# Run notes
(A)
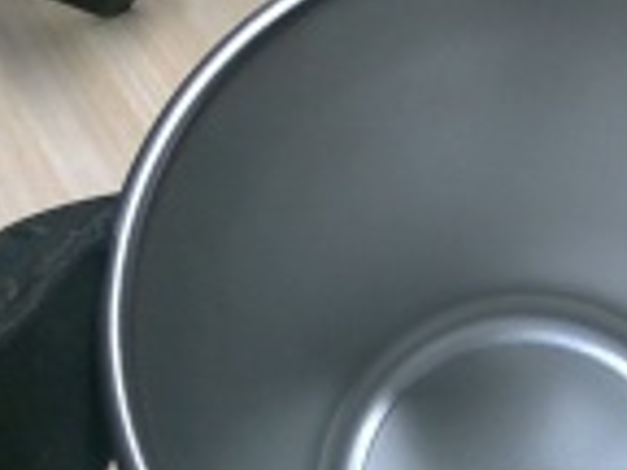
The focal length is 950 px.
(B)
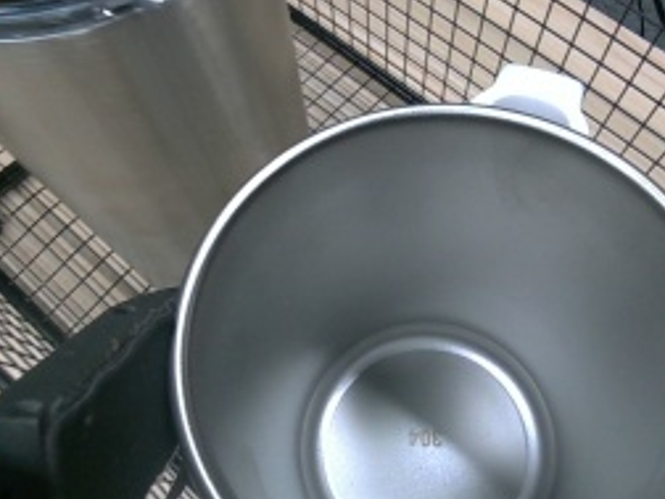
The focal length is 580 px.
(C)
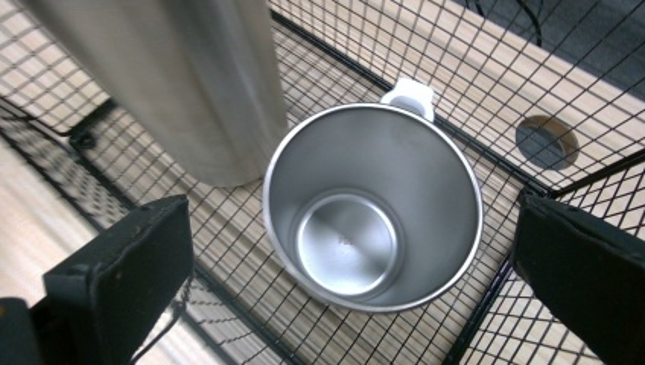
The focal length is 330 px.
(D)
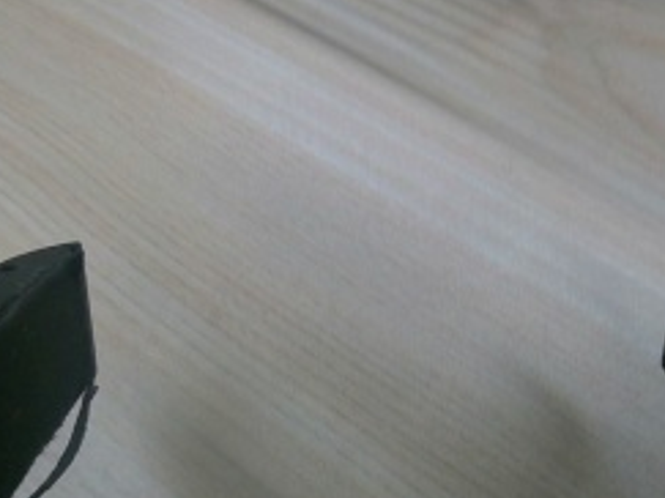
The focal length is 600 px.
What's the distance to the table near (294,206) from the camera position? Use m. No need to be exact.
approximately 0.14 metres
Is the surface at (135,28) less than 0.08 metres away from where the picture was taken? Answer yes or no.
no
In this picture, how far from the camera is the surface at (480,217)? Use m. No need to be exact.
approximately 0.13 metres
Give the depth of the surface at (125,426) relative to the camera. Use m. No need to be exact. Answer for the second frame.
approximately 0.07 metres
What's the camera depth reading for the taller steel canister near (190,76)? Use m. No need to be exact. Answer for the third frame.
approximately 0.13 metres
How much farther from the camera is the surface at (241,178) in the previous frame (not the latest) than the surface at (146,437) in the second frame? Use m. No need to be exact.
0.15 metres
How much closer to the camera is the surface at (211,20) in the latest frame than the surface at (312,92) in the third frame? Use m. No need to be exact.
0.12 metres
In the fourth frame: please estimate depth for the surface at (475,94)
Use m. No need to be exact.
approximately 0.15 metres
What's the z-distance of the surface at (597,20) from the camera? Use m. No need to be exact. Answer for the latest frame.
approximately 0.16 metres
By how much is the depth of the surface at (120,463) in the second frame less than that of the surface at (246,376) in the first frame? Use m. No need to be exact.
0.03 metres
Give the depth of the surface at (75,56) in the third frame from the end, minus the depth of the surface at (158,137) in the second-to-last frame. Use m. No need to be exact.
-0.06 metres
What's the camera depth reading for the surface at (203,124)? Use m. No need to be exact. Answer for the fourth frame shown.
approximately 0.15 metres
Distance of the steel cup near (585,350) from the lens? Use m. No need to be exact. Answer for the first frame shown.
approximately 0.12 metres
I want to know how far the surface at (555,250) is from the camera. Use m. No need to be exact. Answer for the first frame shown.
approximately 0.11 metres
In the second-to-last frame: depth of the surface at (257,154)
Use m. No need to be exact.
approximately 0.21 metres
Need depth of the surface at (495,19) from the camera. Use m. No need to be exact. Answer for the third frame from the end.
approximately 0.33 metres
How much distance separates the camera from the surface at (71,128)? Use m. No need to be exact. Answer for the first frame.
approximately 0.30 metres
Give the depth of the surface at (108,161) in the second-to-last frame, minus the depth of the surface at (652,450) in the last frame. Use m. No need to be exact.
0.14 metres
